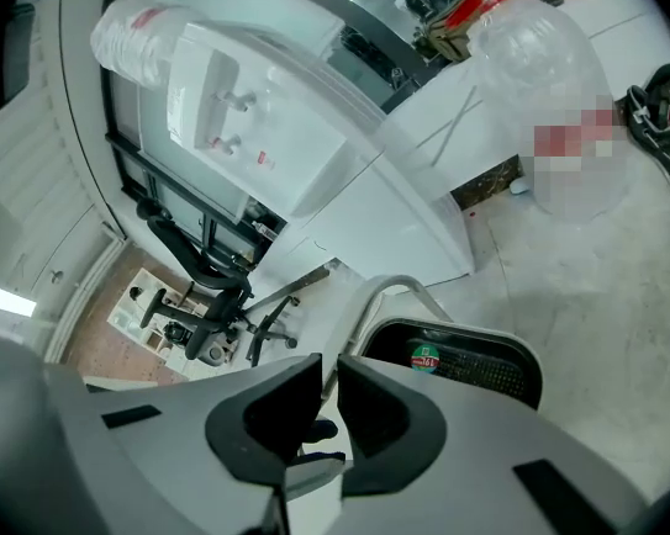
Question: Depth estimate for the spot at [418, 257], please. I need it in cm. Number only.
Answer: 44

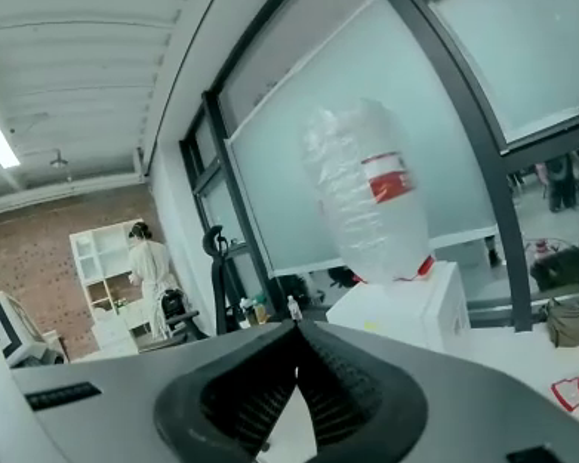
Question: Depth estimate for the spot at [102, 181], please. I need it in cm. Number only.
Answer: 263

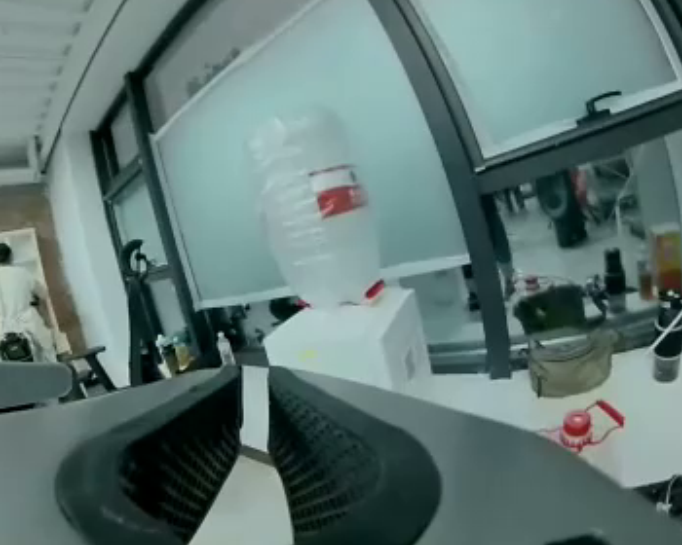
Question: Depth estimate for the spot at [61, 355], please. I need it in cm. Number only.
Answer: 187

